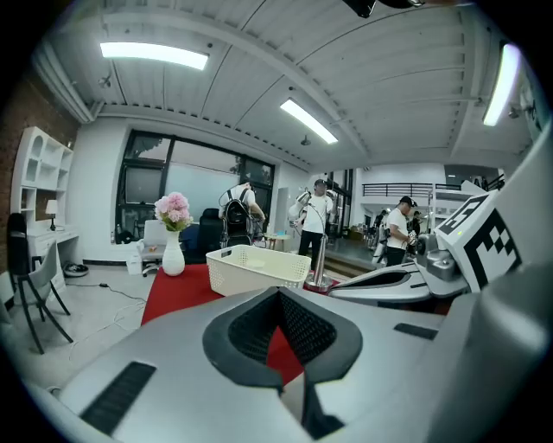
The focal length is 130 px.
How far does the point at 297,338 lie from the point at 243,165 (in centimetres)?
342.2

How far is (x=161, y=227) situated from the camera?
1823 millimetres

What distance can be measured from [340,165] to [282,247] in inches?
106.07

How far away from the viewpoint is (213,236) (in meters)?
1.94

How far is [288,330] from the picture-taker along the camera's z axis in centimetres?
8.3

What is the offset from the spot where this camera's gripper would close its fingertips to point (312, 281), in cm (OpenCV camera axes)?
(16.1, 22.0, 46.3)

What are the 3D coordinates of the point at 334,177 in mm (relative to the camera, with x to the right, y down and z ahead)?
(2637, -2064, 5443)

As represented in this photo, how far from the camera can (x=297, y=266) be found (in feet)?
1.84

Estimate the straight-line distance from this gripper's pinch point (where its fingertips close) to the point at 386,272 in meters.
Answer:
0.14

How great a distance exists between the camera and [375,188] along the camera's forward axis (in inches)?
226.21

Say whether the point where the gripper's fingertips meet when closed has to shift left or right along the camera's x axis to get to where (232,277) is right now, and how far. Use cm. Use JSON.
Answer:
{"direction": "left", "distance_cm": 15.1}

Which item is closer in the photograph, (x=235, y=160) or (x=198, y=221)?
(x=198, y=221)

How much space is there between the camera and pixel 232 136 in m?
2.39

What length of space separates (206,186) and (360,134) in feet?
11.03

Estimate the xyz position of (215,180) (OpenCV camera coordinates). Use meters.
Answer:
(-1.363, -0.968, 2.705)

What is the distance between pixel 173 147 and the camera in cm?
203.2

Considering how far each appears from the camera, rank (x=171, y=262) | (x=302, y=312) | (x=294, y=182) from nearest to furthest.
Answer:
(x=302, y=312) → (x=171, y=262) → (x=294, y=182)

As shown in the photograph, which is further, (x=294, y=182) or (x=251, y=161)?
(x=294, y=182)

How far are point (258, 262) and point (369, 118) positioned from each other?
2.68 metres

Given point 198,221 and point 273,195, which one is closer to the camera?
point 198,221

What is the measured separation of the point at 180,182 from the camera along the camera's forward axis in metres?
2.25

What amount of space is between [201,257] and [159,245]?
3.062 feet

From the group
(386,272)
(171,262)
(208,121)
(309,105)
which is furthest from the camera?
(208,121)

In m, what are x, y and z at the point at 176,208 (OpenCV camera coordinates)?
(-0.372, -0.054, 0.419)

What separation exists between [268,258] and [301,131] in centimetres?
272.2

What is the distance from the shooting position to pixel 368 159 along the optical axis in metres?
2.61

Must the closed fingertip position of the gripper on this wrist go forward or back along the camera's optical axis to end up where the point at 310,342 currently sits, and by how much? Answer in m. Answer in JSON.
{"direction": "back", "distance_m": 0.047}
